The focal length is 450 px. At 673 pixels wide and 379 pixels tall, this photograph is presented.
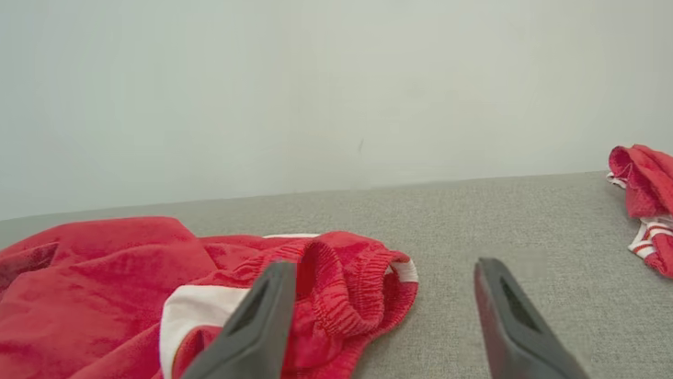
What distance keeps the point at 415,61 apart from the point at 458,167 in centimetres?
15.3

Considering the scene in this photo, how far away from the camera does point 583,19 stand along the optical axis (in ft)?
1.778

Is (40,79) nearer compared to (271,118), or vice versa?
(271,118)

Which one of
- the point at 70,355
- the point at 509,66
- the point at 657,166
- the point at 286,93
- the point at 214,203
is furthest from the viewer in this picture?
the point at 286,93

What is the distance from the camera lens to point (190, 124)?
2.370 feet

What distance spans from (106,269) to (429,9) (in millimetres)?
474

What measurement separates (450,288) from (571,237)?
105mm

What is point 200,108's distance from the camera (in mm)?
708

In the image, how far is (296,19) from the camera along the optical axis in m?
0.630

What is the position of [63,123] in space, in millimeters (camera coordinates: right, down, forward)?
(-416, -97, 776)

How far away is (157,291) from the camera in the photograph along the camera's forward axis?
0.927 feet

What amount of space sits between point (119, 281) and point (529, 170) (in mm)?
523

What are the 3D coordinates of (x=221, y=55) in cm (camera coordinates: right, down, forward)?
(-15.3, -17.7, 67.3)

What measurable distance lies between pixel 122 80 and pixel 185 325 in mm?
601

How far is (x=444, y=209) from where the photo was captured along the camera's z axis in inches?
15.47

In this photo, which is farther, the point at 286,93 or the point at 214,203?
the point at 286,93

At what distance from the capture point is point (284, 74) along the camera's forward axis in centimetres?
66.0

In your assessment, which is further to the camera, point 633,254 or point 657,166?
point 657,166

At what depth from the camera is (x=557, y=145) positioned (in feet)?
1.955

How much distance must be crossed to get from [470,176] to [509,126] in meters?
0.086

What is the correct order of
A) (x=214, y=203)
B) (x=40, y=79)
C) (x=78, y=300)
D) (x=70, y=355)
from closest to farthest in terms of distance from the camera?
(x=70, y=355), (x=78, y=300), (x=214, y=203), (x=40, y=79)

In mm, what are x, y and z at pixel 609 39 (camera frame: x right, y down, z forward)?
(330, -185, 540)

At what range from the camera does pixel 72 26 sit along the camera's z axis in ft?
2.336
